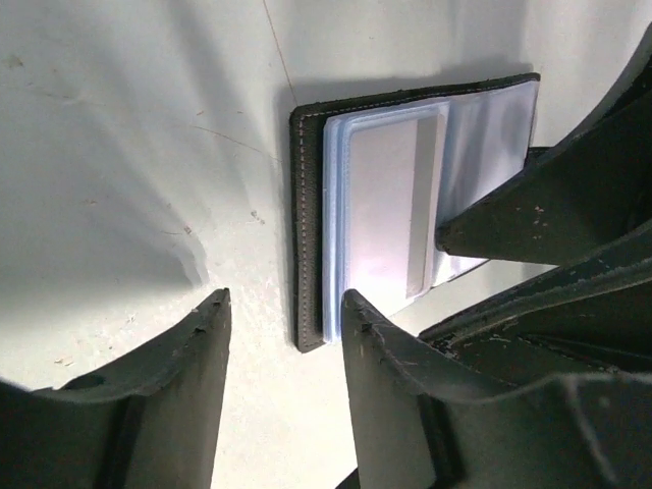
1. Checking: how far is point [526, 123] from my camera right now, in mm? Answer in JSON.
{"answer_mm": 237}
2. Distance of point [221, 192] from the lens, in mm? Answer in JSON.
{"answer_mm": 144}
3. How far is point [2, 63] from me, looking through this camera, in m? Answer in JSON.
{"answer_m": 0.095}
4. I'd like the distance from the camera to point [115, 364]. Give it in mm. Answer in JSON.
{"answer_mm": 82}
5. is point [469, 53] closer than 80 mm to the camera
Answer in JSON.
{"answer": false}
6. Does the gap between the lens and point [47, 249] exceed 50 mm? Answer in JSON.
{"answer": true}
